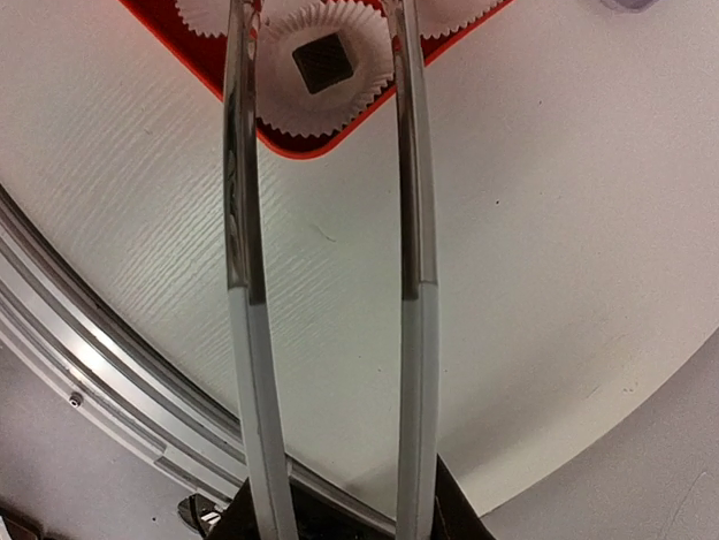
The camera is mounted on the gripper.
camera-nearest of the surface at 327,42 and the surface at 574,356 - the surface at 327,42
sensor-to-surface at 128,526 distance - 32.2 cm
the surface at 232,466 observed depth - 29.4 cm
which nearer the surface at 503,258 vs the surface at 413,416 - the surface at 413,416
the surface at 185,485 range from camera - 29.6 cm
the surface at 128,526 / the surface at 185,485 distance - 13.8 cm
